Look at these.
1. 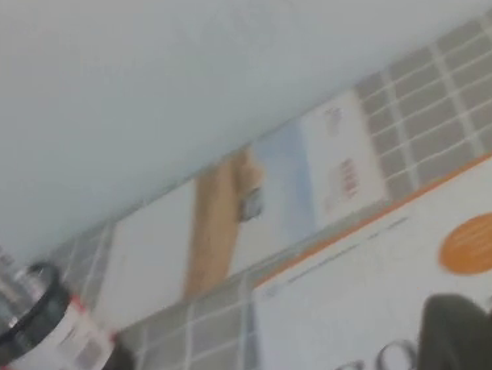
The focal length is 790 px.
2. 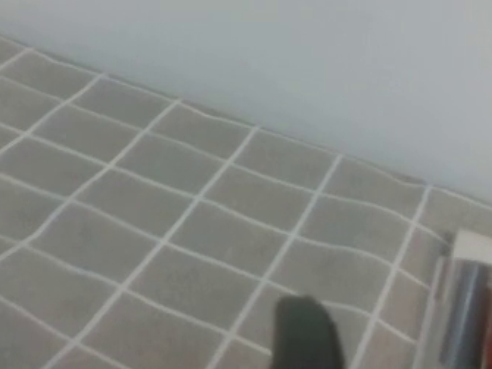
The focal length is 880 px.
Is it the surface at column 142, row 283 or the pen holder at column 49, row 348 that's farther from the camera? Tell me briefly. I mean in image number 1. Probably the surface at column 142, row 283.
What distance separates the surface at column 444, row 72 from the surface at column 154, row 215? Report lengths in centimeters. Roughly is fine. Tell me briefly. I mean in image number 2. ~16 centimeters
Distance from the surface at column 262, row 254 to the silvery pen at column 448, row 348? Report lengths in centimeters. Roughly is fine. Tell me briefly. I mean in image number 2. Approximately 22 centimeters.
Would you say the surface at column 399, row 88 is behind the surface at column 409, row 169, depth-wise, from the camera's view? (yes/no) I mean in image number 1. yes
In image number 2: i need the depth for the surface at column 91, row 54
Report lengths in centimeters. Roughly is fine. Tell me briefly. 53 centimeters or so.
